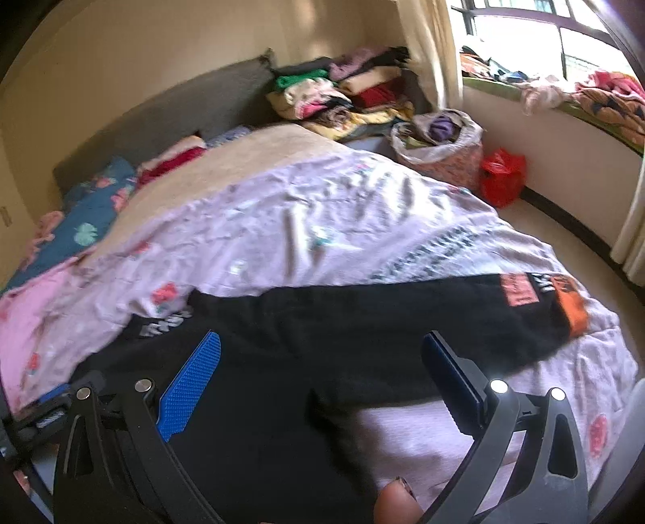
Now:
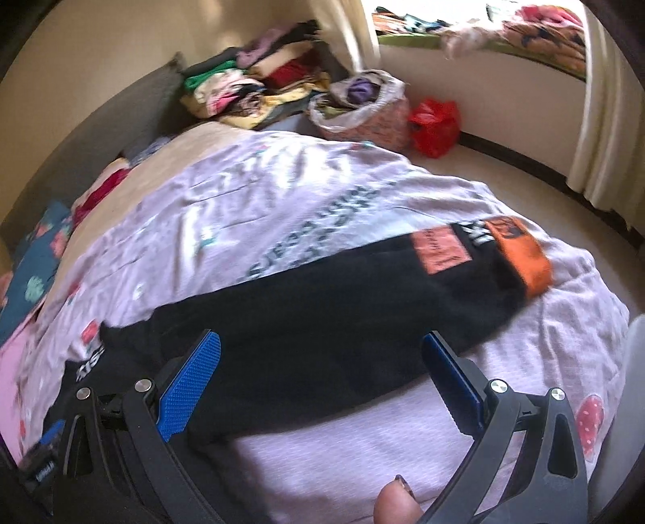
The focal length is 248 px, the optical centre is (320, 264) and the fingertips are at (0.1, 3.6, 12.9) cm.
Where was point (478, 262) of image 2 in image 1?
[542, 304]
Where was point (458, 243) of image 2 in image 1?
[531, 288]
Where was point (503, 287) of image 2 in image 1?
[556, 325]
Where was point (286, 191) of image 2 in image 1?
[398, 215]
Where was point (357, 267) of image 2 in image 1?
[462, 291]
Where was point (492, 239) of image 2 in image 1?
[553, 289]
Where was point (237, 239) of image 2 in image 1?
[356, 246]
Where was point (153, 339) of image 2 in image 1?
[266, 316]
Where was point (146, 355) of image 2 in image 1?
[254, 328]
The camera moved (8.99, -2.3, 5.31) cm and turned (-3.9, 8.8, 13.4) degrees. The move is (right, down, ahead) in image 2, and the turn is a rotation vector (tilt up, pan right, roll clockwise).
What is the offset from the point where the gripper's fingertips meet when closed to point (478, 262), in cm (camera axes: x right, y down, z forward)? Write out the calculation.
In image 1: (542, 304)
Lens distortion: too large to triangulate
Depth by eye ≈ 17.9 cm
Right of the camera ≈ 13.3 cm
Down from the camera ≈ -0.2 cm
Offset = (right, down, depth) - fingertips = (13.3, -0.2, 17.9) - (0.1, 3.6, 12.9) = (13.2, -3.8, 5.0) cm
If I closed now, would that point be between the fingertips? no
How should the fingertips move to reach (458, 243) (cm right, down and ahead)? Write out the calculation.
In image 1: (531, 288)
Lens distortion: too large to triangulate
Depth by eye ≈ 19.8 cm
Right of the camera ≈ 12.4 cm
Down from the camera ≈ -1.9 cm
Offset = (right, down, depth) - fingertips = (12.4, -1.9, 19.8) - (0.1, 3.6, 12.9) = (12.3, -5.5, 6.9) cm
If I closed now, would that point be between the fingertips? no
